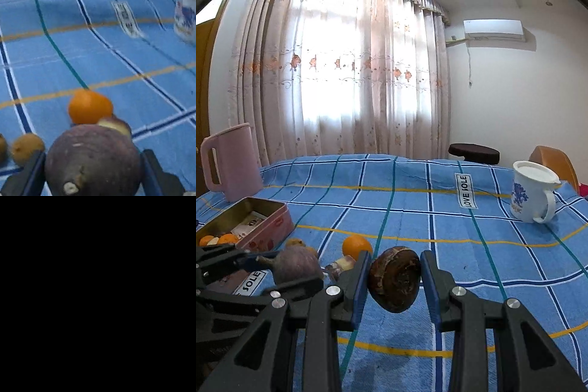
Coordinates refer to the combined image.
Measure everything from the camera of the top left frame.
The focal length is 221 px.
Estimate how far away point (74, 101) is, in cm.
19.0
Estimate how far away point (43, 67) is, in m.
0.273
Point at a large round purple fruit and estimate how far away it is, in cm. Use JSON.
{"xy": [94, 170], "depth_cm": 9.2}
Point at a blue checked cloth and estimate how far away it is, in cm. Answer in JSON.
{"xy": [41, 69], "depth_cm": 27.1}
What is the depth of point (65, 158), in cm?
9.7
